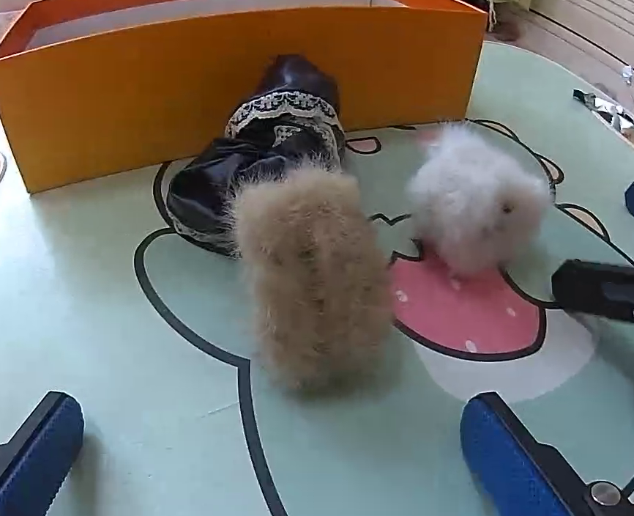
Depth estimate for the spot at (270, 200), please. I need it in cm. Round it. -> Roughly 11 cm.
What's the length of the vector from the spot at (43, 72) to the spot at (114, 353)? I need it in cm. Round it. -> Estimated: 12 cm.
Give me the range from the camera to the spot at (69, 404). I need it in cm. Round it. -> I'd estimate 10 cm.
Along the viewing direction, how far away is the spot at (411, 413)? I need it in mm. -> 119 mm from the camera.
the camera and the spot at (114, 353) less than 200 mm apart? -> Yep.
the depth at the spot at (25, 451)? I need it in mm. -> Looks like 74 mm.
